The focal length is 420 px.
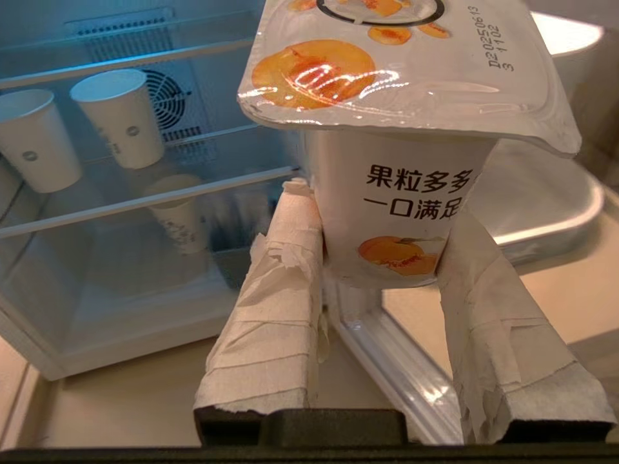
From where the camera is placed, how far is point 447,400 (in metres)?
0.37

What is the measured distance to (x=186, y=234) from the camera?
0.56m

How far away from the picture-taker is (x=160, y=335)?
0.51 metres

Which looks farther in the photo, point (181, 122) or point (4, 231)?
point (181, 122)

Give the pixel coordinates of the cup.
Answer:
[401, 193]

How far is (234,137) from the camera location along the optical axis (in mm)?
559

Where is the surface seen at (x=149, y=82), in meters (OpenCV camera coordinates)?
(-0.191, -0.180, 0.520)

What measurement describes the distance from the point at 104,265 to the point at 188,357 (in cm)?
18.1

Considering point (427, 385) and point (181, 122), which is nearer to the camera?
point (427, 385)

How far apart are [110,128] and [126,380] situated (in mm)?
292

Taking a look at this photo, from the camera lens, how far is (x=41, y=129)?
1.427ft

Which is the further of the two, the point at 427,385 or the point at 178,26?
the point at 178,26

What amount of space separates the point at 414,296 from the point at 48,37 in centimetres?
52.9

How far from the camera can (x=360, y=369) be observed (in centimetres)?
48.5

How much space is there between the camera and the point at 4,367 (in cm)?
55.6

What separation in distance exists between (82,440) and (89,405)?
0.04 m

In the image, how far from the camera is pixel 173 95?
0.54 meters

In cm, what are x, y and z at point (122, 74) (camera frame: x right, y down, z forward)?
(-19.3, -16.3, 44.9)
